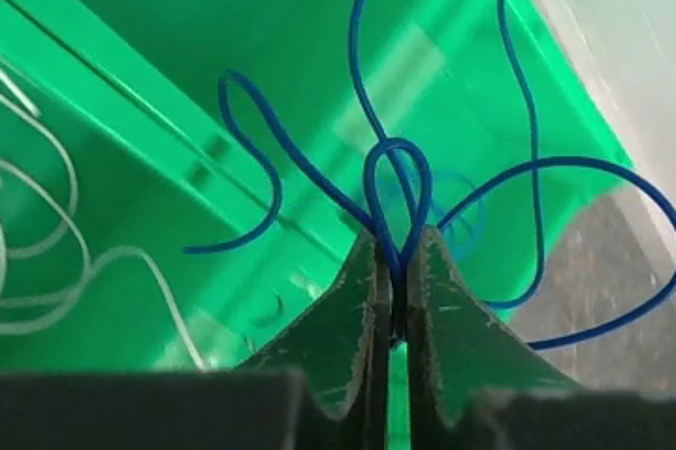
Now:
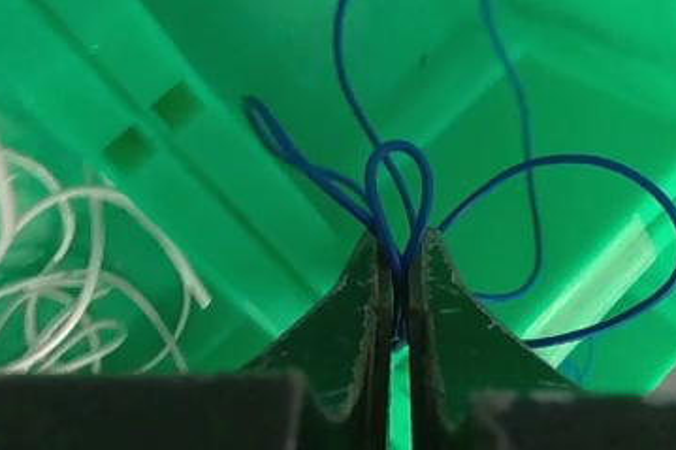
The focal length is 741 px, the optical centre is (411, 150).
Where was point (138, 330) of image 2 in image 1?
[33, 209]
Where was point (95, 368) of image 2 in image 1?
out of view
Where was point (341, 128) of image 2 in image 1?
[180, 22]
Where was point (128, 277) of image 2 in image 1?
[14, 161]
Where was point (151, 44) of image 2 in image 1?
out of view
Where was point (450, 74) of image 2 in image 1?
out of view
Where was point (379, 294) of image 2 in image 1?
on the gripper
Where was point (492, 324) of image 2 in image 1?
on the gripper
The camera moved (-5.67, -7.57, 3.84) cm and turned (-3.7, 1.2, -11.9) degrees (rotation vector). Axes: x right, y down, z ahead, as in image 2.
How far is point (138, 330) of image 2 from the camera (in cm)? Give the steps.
Same point in image 1: (33, 209)
Lens distortion: small
Without the rotation = (33, 209) rotated by (3.7, -1.2, 11.9) degrees = (14, 80)
Disparity in y = 80 − 330 = -250 px
Pixels from centre = 80 − 150 = -70 px
Depth = (focal length × move down − pixels from centre × move ahead) / disparity = (741 × (-7.57) − (-70) × 3.84) / (-250) = (-5609.37 − (-268.8)) / (-250) = -5340.57 / (-250) = 21.4 cm
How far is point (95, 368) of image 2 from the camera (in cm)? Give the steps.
Same point in image 1: out of view, so can't triangulate
Estimated depth ≈ 20.5 cm
